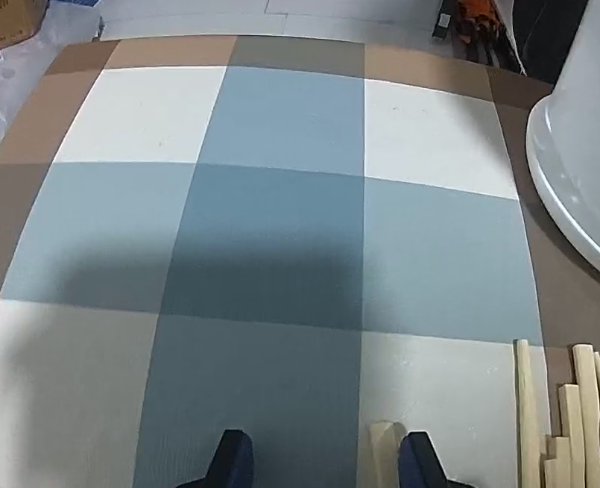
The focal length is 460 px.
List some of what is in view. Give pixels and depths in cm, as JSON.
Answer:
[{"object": "desk", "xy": [295, 244], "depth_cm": 15.5}, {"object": "loose chopsticks", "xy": [578, 460], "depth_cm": 11.5}]

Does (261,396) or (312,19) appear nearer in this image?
(261,396)

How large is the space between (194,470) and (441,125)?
0.545 feet

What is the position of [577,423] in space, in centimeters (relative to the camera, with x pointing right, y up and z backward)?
(9.1, -5.4, -12.1)

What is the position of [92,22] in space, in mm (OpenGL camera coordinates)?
(-467, 527, -890)

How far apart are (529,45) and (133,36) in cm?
83.9

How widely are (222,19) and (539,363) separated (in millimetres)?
1036

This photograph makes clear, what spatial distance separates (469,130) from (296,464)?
0.510 feet

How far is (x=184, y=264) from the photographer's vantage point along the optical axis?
149mm

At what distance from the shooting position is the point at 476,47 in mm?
883

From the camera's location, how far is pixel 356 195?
0.17 metres

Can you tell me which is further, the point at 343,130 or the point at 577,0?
the point at 577,0

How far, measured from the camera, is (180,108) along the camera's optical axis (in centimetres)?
18.9

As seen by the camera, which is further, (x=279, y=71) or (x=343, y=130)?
(x=279, y=71)

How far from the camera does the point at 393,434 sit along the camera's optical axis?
122mm

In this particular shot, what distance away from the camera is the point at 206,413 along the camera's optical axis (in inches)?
4.85

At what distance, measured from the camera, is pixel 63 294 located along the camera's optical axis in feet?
0.46

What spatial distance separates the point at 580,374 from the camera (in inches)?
5.11
